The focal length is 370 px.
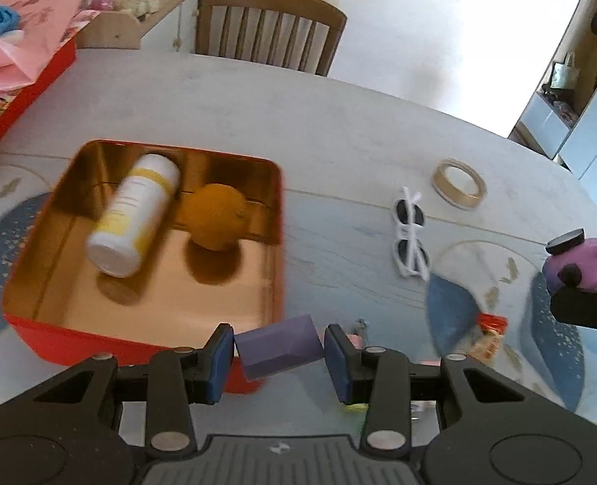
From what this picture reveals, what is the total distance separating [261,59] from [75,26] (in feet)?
2.778

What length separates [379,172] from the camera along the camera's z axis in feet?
1.484

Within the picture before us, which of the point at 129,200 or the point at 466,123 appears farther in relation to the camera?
the point at 466,123

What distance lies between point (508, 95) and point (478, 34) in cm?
31.1

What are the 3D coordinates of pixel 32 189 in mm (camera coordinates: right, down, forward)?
(-279, -57, 312)

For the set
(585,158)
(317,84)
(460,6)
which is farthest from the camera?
(585,158)

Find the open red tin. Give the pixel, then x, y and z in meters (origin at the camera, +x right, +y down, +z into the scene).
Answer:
(37, 330), at (-0.158, 0.054, 0.179)

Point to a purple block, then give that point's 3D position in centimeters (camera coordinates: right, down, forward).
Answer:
(281, 352), at (-0.6, 3.8, 12.3)

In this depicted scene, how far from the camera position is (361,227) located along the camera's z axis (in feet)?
1.256

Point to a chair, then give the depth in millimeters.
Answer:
[268,33], 1050 millimeters

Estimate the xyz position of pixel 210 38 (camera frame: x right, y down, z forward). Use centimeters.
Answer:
(-27.6, -65.7, 103.0)

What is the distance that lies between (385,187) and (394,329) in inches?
7.56

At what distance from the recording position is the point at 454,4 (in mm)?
985

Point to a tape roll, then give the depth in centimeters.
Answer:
(459,185), 47.7 centimeters

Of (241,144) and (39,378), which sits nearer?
(39,378)

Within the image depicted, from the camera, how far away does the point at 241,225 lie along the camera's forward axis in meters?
0.287

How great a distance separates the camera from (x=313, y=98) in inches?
21.14

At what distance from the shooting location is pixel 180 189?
1.101 ft

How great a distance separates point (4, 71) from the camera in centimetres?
23.7

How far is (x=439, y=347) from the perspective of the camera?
1.016ft

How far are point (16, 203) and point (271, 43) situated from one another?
1009mm
